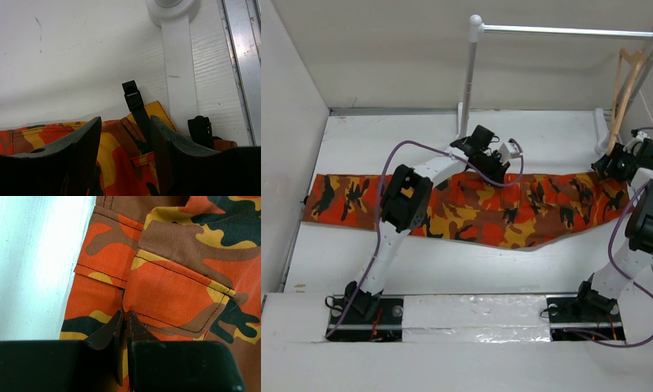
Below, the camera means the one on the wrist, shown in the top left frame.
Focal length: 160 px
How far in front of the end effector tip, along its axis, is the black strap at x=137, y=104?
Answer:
24 millimeters
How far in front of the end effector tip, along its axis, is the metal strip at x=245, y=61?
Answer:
63 millimeters
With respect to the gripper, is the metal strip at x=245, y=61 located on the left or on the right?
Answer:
right
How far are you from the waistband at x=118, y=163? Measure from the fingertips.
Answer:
59 millimeters
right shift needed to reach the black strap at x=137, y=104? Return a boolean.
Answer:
true
